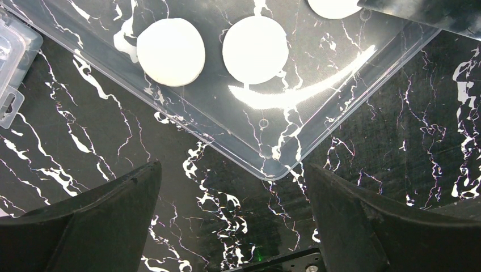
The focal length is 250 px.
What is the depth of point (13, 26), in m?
0.204
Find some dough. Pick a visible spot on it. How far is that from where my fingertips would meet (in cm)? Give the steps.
Where the fingertips would meet: at (232, 167), depth ≈ 14.9 cm
Dough: at (171, 49), depth ≈ 22.2 cm
Forward = object depth − fingertip depth = 22.2 − 14.9 = 7.3 cm
Right of the fingertips ≈ -5.7 cm
Down from the fingertips ≈ -9.8 cm
Total distance = √(forward² + right² + down²) = √(7.3² + (-5.7)² + (-9.8)²) = 13.5 cm
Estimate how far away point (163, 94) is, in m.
0.254
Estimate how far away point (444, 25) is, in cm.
20.6
